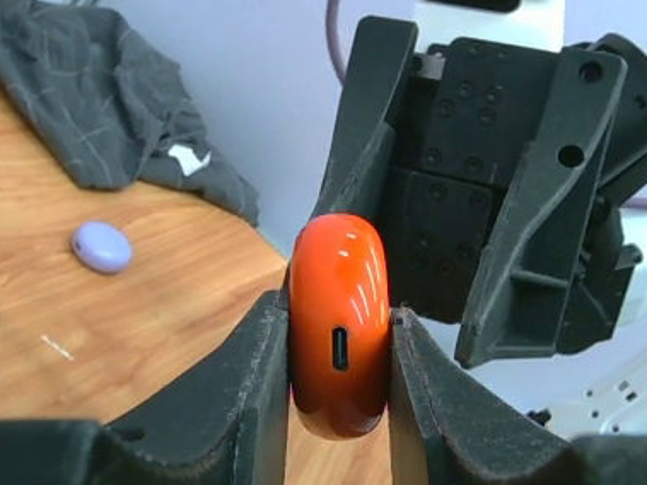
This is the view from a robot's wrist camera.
| gripper opening for the orange earbud near (338, 287) | 2 centimeters |
| depth to the orange earbud near (338, 287) | 13 centimeters |
| the orange earbud near (338, 287) span | 5 centimeters |
